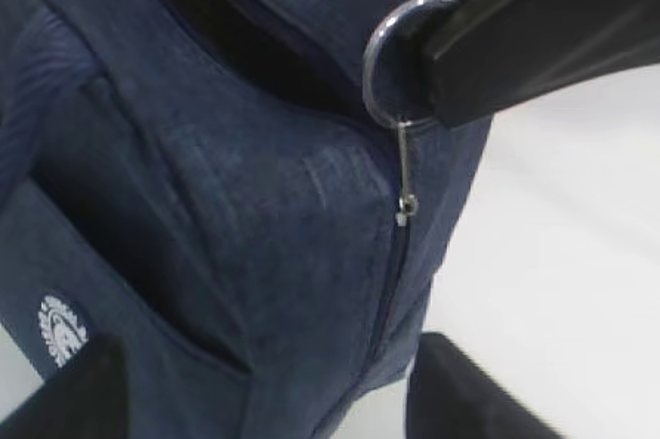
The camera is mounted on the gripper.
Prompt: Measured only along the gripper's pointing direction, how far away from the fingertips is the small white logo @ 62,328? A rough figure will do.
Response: around 9 cm

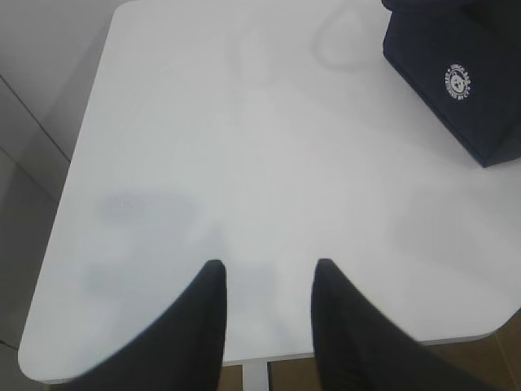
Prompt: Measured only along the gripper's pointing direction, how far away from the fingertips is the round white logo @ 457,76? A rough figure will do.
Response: around 30 cm

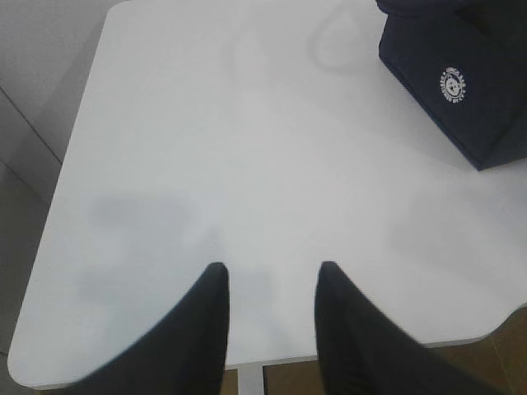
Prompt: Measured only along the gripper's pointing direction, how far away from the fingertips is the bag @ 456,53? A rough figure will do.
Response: around 30 cm

